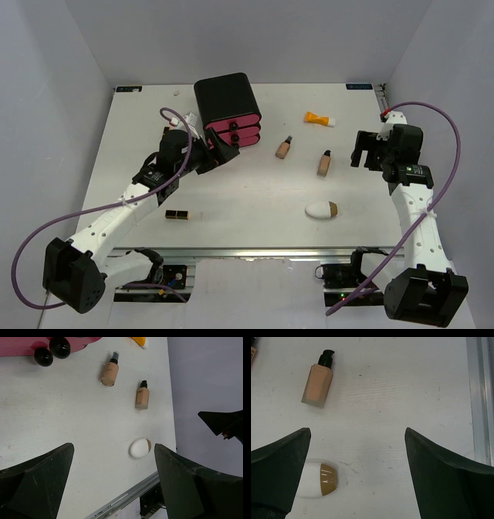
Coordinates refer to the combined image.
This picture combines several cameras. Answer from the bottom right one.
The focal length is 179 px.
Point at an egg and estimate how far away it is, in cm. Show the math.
Pixel: (317, 479)
Edge pixels: (314, 497), (323, 463)
Apparent span = sqrt((323 - 314)^2 + (497 - 463)^2) = 35 px
Actual span: about 6.3 cm
Distance = focal length * actual span / apparent span = 179 * 6.3 / 35 = 32.2 cm
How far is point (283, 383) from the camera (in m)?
0.331
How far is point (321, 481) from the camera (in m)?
0.302
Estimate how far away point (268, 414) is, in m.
0.333
